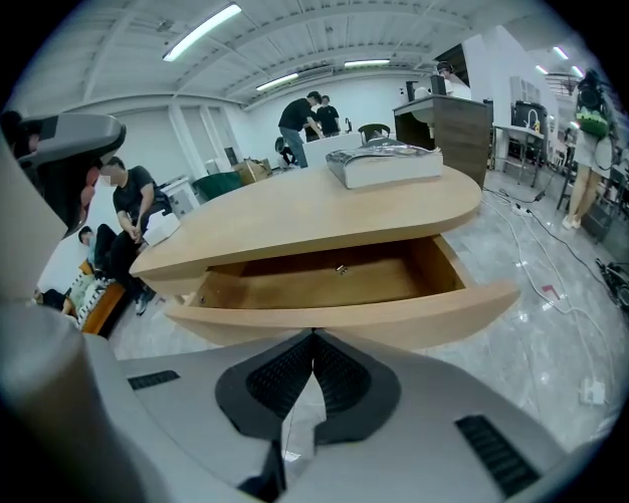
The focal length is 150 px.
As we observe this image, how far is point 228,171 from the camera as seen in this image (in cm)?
343.4

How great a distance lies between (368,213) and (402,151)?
19.4cm

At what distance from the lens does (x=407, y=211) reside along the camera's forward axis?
0.140 meters

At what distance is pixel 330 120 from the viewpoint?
2677 mm

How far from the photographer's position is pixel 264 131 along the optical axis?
13.320 feet

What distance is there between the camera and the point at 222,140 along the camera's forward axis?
320.6 centimetres

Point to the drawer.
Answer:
[340,314]

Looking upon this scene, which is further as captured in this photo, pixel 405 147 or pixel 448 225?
pixel 405 147

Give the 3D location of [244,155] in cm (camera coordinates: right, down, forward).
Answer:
(-219.7, -304.6, 405.8)

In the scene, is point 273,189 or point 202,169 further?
point 202,169

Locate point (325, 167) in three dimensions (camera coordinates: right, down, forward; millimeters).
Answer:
(33, -268, 443)

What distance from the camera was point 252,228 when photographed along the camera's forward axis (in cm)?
20.2

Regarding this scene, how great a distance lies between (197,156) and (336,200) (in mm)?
3945

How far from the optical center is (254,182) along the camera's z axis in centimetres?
348.8

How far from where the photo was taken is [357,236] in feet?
0.438

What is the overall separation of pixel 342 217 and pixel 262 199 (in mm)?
225

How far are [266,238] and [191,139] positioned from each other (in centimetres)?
405.0

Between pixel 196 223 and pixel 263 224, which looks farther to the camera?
pixel 196 223
